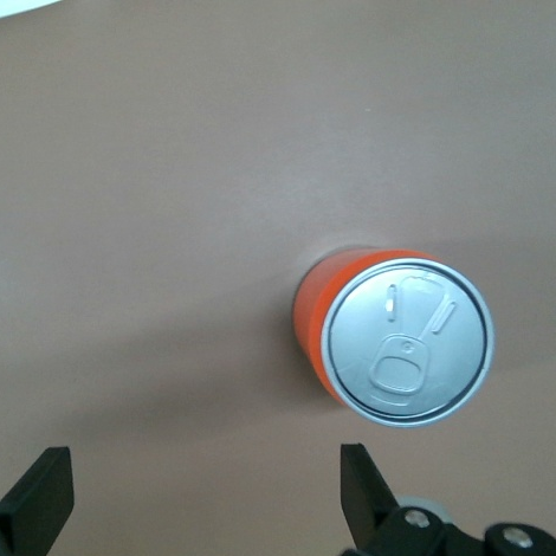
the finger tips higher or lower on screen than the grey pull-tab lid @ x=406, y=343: Lower
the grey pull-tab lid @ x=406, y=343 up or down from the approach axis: Down
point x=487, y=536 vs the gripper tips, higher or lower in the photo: Lower
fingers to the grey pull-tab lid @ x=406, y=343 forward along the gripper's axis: 27.4 cm
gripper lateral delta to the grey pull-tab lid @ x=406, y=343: Right by 17.7 cm
